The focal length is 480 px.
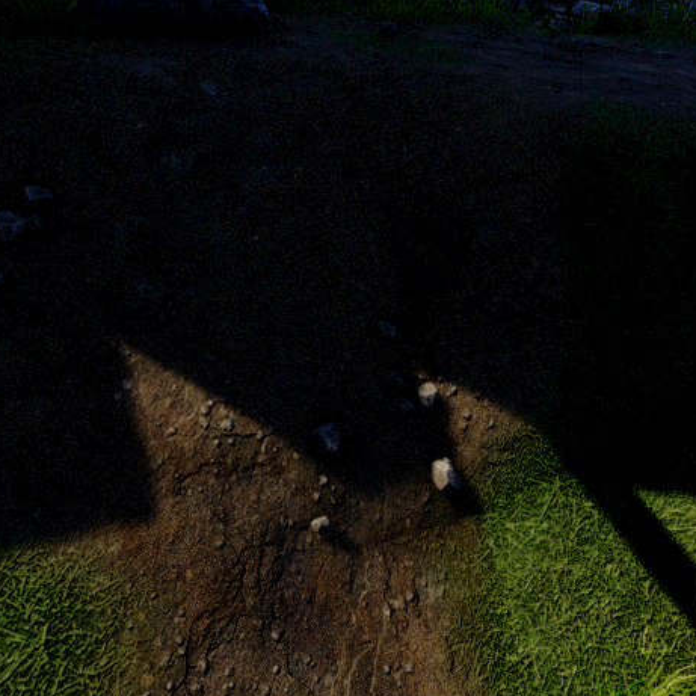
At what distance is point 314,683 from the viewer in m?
3.90

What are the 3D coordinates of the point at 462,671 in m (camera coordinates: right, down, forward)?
(1.02, 2.88, 4.39)

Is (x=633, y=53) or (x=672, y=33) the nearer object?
(x=633, y=53)

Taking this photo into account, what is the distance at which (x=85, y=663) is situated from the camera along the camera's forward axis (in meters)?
3.41

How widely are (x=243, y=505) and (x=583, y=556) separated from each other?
3.47 meters

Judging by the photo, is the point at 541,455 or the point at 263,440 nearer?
the point at 263,440

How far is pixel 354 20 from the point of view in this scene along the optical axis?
948 cm

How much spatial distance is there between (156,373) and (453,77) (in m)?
5.97

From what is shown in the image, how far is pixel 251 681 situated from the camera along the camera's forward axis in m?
3.73

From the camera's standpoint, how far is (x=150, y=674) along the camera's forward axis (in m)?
3.52

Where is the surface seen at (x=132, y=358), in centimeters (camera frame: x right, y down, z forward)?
(-194, 9, 431)

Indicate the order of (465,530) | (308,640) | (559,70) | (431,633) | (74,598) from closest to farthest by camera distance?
(74,598)
(308,640)
(431,633)
(465,530)
(559,70)

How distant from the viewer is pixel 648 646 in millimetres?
4732

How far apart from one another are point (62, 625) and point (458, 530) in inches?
139

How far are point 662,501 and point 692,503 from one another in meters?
0.27

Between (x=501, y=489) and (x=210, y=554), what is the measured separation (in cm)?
300

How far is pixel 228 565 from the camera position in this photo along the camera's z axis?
4.00m

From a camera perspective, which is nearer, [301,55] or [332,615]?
[332,615]

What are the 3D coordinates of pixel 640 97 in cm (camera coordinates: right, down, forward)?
(414, -355, 682)

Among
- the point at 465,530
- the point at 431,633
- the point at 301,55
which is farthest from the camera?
the point at 301,55

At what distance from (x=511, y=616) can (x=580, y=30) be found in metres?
15.2

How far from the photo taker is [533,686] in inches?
177

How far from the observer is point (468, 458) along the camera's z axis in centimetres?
515
